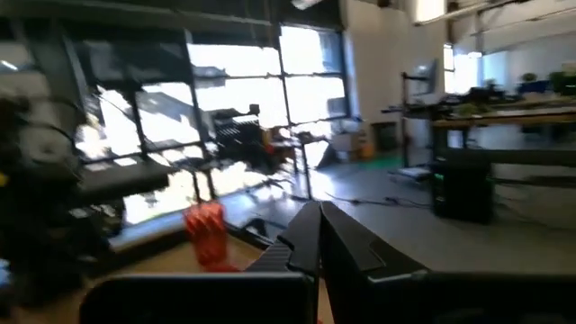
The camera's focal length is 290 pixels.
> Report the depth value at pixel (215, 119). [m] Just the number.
2.54
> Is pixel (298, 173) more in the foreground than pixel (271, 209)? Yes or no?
No.
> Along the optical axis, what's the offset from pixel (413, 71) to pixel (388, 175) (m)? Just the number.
-0.86
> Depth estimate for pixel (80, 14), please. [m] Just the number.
2.65
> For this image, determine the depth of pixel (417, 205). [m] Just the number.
3.09
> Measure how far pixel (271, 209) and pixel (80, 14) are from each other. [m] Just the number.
2.63
